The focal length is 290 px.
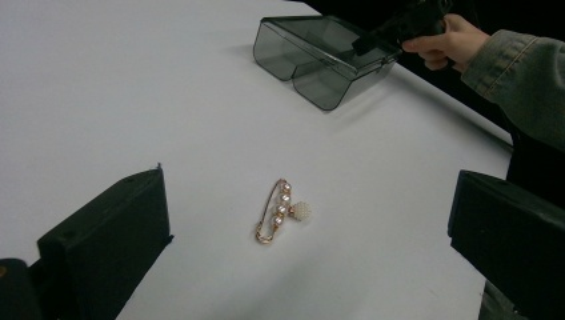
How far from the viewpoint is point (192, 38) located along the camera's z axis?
33.2 cm

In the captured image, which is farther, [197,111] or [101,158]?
[197,111]

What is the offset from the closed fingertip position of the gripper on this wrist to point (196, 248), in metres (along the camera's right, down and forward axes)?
(-0.056, 0.041, 0.044)

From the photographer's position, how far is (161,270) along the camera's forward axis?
0.469 ft

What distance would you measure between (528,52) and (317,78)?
0.282 metres

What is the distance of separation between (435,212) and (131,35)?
0.339 meters

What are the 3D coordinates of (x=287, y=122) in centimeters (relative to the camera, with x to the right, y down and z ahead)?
(0.4, -3.7, 27.7)

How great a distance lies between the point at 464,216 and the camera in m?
0.082

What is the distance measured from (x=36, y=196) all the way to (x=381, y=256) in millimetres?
208

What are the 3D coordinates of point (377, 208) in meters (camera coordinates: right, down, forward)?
(0.077, 0.039, 0.235)

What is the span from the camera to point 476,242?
0.256 feet

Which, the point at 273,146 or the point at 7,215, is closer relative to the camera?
the point at 7,215

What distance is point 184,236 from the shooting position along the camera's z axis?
0.524 ft

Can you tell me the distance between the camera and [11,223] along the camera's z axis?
0.134m

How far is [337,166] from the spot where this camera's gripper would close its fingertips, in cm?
14.9

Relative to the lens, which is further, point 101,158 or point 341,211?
point 341,211

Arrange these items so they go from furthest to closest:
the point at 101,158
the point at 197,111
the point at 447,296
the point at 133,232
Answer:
the point at 197,111
the point at 447,296
the point at 101,158
the point at 133,232

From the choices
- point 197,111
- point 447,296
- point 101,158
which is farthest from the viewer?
point 197,111

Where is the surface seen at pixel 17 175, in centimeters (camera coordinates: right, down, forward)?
(-13.9, 0.8, 15.1)

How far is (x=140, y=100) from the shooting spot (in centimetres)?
22.5

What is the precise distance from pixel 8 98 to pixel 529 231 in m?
0.264

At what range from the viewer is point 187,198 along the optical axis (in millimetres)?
178

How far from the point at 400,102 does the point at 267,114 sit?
241 millimetres

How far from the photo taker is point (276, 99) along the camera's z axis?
300 millimetres

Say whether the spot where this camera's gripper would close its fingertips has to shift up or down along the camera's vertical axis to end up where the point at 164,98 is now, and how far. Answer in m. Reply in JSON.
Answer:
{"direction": "up", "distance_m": 0.059}

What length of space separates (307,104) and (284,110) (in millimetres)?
36

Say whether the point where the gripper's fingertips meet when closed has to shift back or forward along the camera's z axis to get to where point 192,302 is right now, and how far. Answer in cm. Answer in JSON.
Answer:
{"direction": "forward", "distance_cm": 2.4}
